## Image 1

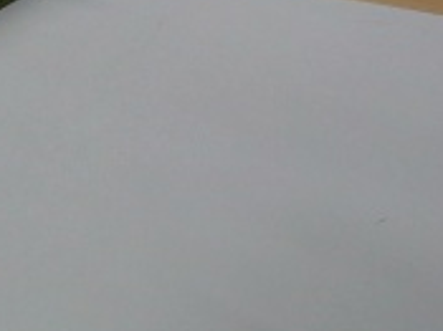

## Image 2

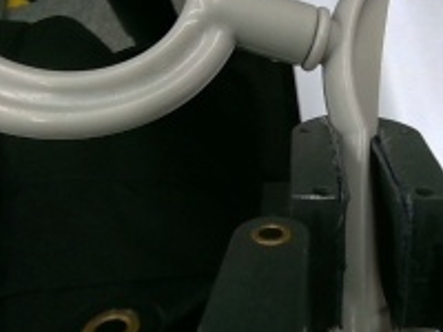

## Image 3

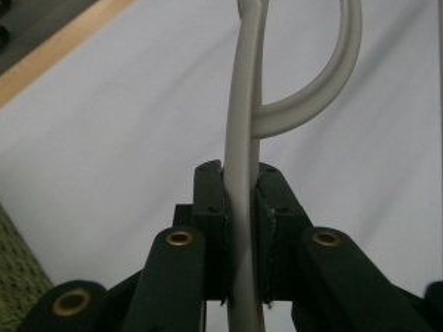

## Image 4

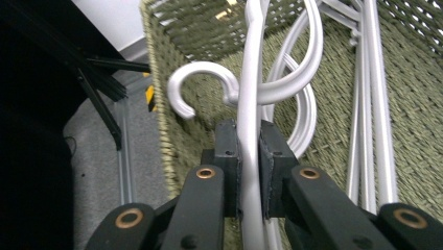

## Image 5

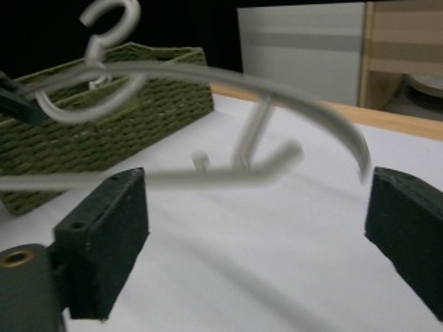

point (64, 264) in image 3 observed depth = 0.259 m.
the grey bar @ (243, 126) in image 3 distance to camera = 0.096 m.
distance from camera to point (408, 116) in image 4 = 0.212 m.
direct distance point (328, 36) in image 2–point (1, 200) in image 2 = 0.258 m.
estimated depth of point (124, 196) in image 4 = 1.012 m.
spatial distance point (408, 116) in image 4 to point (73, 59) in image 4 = 1.171 m.
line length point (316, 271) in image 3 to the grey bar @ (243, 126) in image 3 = 0.047 m.
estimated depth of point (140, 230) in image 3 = 0.264 m.
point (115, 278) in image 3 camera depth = 0.246 m.
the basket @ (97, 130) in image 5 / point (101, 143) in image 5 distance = 0.020 m.
